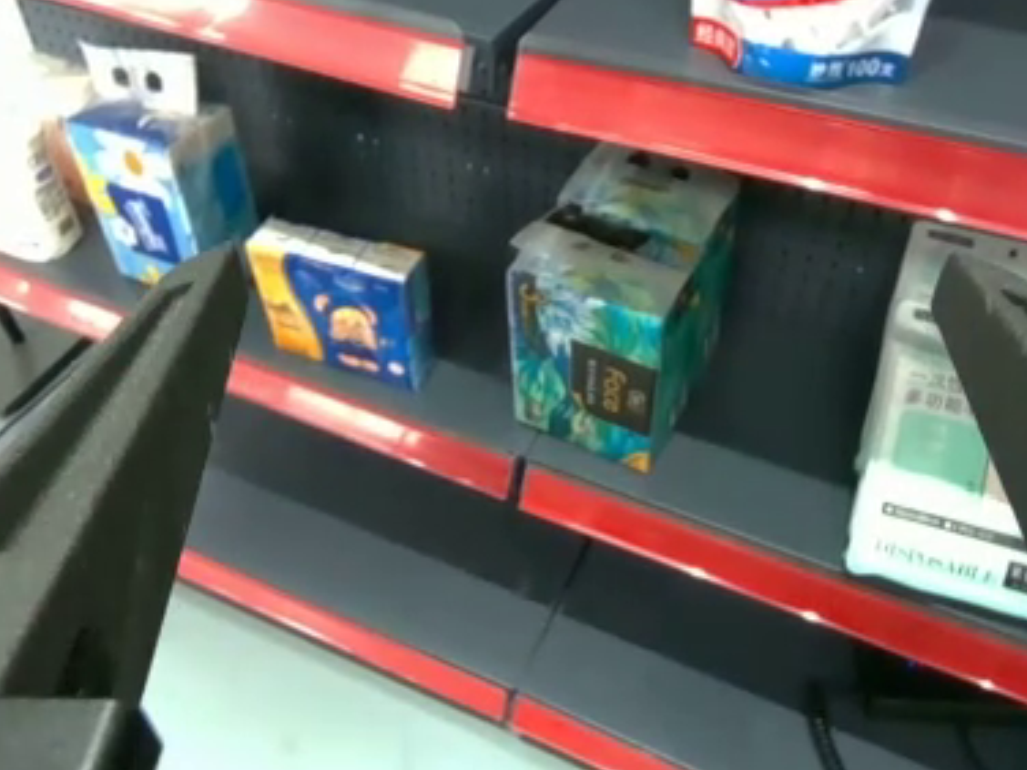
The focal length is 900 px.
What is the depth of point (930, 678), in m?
0.994
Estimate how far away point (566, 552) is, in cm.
110.4
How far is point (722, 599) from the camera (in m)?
1.063
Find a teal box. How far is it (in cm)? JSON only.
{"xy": [162, 167], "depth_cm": 80.8}
